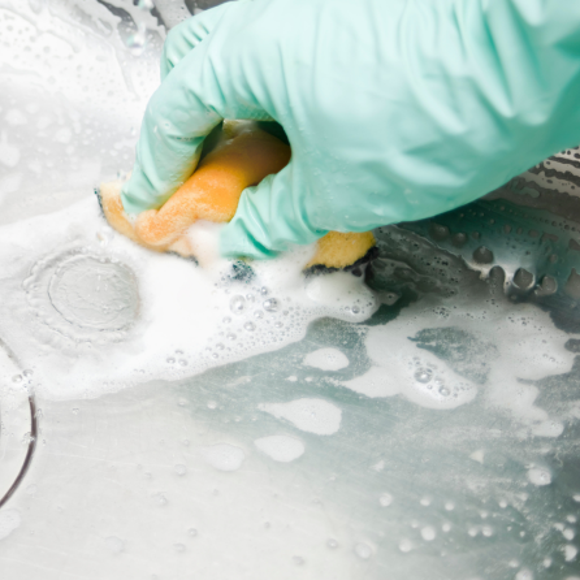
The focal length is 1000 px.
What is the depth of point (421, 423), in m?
0.324
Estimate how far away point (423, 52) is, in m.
0.274
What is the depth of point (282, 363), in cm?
33.7
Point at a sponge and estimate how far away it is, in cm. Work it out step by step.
Position in the image: (221, 199)
Edge pixels: (96, 191), (375, 238)
Apparent size = √((375 − 96)² + (238 − 191)²) = 283 px
Actual size ≈ 9.5 cm
Depth = focal length × actual size ÷ apparent size = 1000 × 9.5 ÷ 283 = 33.6 cm
